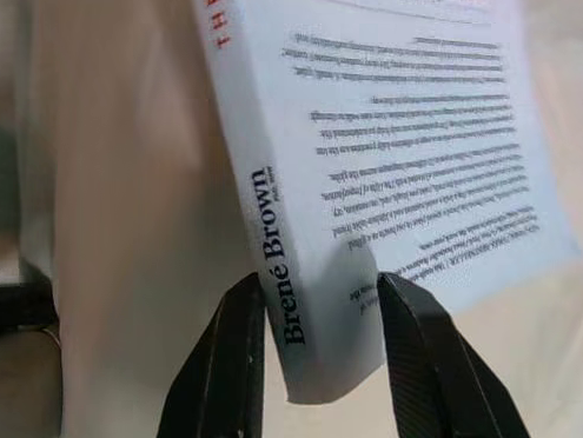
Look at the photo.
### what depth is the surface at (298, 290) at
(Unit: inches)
3.8

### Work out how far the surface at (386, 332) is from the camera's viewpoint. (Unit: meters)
0.095

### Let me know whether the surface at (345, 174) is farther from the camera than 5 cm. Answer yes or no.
yes

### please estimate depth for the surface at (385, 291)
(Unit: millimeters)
95

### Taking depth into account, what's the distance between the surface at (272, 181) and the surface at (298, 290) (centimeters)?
2.3

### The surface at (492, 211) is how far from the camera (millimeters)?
167

